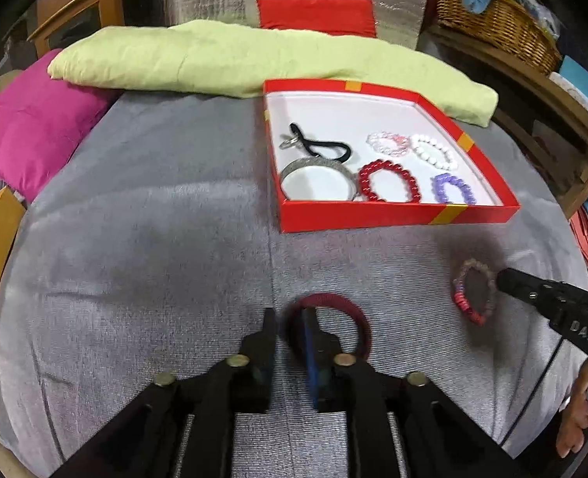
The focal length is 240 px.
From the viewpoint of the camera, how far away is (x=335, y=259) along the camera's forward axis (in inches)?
6.29

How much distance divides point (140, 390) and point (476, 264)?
0.873 feet

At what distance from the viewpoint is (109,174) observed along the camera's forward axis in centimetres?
20.7

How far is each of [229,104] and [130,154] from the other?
15.8cm

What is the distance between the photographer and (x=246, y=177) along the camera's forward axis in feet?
0.676

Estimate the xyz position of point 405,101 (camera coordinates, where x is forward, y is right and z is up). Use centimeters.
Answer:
(33.2, 19.3, 24.1)

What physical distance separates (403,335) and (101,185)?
1.033 feet

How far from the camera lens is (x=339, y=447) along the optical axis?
0.302 ft

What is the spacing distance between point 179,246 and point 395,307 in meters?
0.155

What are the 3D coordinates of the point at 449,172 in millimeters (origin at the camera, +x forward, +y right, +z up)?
(229, 180, 79)

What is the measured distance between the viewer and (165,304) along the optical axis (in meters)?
0.133

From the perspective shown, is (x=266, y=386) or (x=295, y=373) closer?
(x=266, y=386)

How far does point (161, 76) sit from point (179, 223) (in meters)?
0.272

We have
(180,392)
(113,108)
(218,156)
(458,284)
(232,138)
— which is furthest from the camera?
(113,108)

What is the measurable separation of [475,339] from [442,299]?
4.3 centimetres

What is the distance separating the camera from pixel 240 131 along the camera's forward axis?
0.255 meters

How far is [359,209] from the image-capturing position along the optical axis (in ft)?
0.507

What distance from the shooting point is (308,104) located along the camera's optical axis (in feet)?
0.966

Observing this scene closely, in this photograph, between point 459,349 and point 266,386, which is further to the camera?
point 459,349

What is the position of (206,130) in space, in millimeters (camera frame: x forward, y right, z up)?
(255, -104, 132)

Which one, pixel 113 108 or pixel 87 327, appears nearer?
pixel 87 327

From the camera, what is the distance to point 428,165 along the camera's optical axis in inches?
9.01

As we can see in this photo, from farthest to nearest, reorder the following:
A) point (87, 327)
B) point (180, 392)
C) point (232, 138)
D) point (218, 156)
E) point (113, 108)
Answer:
1. point (113, 108)
2. point (232, 138)
3. point (218, 156)
4. point (87, 327)
5. point (180, 392)
